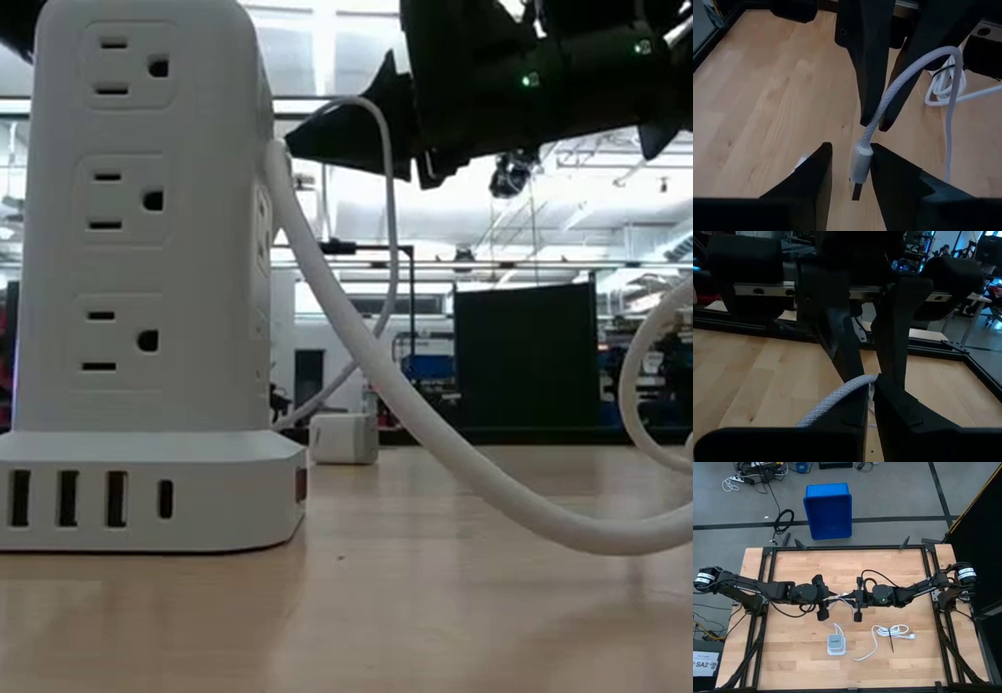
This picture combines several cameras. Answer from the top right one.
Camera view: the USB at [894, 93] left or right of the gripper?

right

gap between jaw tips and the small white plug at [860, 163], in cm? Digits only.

1.0

